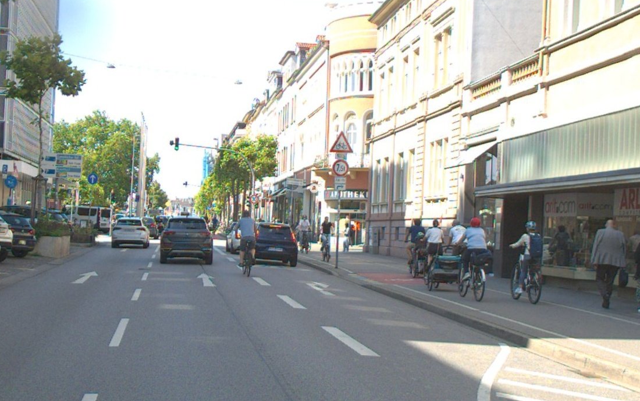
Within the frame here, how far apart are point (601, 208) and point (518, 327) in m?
10.7

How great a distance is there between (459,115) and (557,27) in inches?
347

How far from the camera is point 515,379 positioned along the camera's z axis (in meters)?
10.4

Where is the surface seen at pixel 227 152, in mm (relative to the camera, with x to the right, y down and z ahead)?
(-6991, -3456, 70309)

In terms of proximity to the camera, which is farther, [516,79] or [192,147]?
[192,147]

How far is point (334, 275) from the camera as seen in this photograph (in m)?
29.8

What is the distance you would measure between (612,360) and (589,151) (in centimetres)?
1327

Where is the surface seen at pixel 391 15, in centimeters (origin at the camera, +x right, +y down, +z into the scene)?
(365, -902, 4883)

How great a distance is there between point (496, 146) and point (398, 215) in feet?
33.3

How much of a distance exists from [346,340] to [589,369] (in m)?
3.11

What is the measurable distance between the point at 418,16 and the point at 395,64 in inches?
175

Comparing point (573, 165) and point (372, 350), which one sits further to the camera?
point (573, 165)

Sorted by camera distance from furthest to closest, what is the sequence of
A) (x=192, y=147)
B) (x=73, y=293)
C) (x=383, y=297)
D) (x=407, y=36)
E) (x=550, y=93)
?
1. (x=192, y=147)
2. (x=407, y=36)
3. (x=550, y=93)
4. (x=383, y=297)
5. (x=73, y=293)

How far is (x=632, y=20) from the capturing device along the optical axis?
2301cm

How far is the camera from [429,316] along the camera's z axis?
17.7 meters

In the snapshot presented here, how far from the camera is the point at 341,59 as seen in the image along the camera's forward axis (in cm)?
6535

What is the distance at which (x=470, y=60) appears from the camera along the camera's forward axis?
3534cm

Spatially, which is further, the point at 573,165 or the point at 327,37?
the point at 327,37

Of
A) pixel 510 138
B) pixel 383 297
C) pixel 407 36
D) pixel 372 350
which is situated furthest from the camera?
pixel 407 36

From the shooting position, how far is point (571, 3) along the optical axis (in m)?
27.0

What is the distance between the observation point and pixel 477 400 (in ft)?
29.3

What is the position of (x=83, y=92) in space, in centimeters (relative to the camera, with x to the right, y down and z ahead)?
(-886, -387, 3469)

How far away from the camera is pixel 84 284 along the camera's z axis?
68.1ft
